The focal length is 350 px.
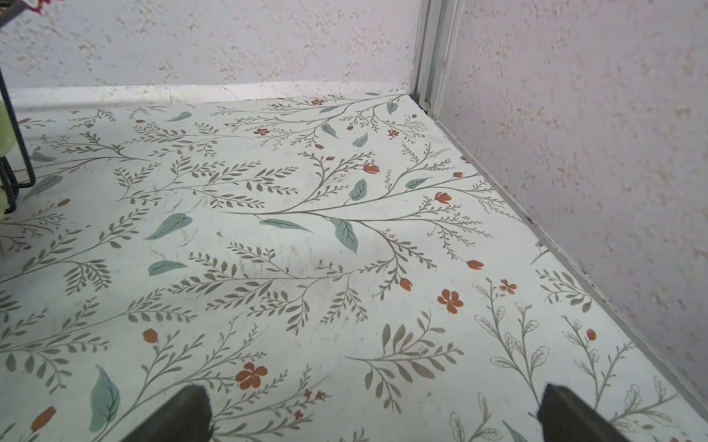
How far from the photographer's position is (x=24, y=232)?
25.8 centimetres

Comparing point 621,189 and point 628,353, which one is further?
point 621,189

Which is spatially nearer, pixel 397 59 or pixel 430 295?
pixel 430 295

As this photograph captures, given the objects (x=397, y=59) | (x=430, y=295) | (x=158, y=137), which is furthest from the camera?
(x=397, y=59)

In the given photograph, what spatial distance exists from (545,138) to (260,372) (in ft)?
1.05

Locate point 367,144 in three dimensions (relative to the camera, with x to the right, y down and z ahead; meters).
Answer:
(0.016, -0.077, 0.367)

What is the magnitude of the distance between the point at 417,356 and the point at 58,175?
0.32 meters

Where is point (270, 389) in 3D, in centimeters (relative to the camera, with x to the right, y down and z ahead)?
(-4.3, 8.2, 18.7)

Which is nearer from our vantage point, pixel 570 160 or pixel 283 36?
pixel 570 160

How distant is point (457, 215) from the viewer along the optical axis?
0.957 ft

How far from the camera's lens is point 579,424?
0.08 meters

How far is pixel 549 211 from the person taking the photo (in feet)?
1.13

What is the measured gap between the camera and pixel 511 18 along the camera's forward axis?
35.3 cm

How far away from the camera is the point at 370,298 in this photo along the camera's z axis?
0.23 metres

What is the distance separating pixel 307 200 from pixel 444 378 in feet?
0.55

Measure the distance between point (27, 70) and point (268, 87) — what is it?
24.8 centimetres

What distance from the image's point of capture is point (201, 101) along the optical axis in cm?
44.0

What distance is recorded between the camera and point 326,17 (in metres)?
0.44

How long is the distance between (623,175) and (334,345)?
25.9 cm

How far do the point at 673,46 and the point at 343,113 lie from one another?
0.990 ft

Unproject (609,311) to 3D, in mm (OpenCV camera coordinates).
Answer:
(176, 58, 228)

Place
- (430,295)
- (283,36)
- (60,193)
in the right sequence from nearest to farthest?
(430,295) → (60,193) → (283,36)

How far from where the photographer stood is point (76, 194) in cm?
28.9
